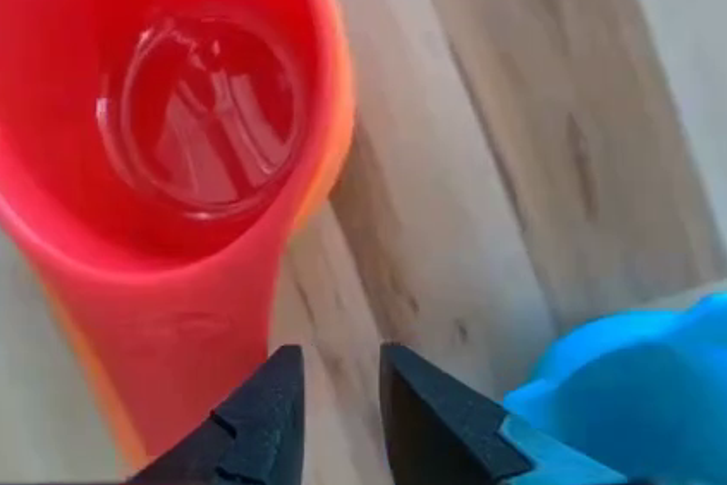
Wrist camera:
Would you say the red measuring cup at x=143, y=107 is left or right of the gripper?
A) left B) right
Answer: A)
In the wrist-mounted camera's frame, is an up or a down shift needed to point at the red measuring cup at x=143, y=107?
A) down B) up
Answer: B)
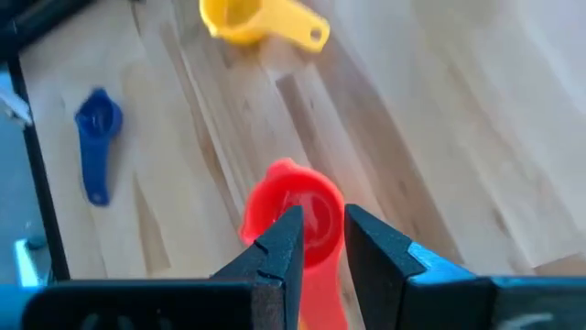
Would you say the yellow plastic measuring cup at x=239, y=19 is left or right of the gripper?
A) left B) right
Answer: A)
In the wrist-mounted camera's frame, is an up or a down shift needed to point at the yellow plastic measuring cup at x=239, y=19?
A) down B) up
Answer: B)
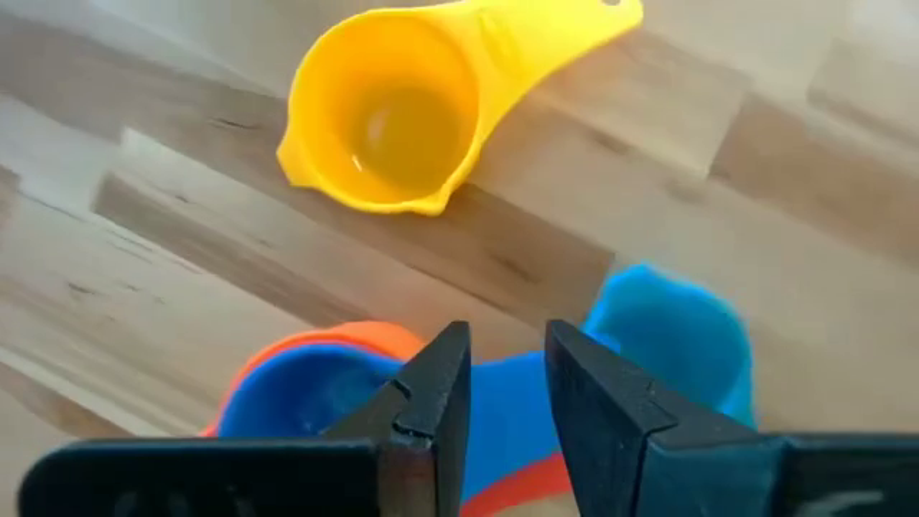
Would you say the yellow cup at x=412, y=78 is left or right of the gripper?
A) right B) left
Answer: B)
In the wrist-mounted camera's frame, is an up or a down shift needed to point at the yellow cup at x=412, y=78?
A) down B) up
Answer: B)
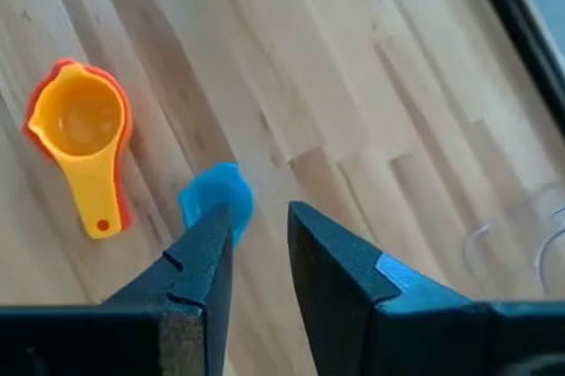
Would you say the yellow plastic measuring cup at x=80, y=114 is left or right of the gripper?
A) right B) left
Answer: B)
